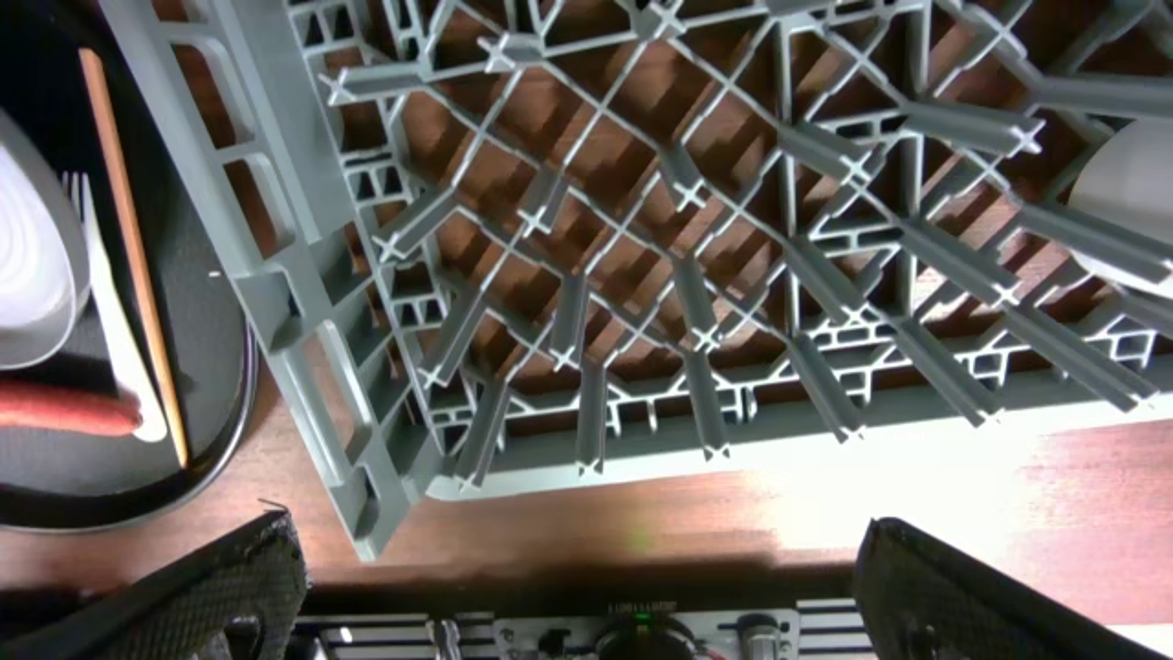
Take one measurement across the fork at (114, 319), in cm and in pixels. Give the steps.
True size ≈ 16.2 cm
Endpoints: (67, 172), (153, 441)
Size in pixels = sqrt((153 - 67)^2 + (441 - 172)^2) = 282 px
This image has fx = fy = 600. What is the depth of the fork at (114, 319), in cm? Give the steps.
Distance from the camera = focal length * true size / size in pixels = 600 * 16.2 / 282 = 34.5 cm
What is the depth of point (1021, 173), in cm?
27.2
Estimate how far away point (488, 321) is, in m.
0.324
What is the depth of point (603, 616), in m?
0.387
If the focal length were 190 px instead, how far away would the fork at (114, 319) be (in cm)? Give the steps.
Distance from the camera = focal length * true size / size in pixels = 190 * 16.2 / 282 = 10.9 cm
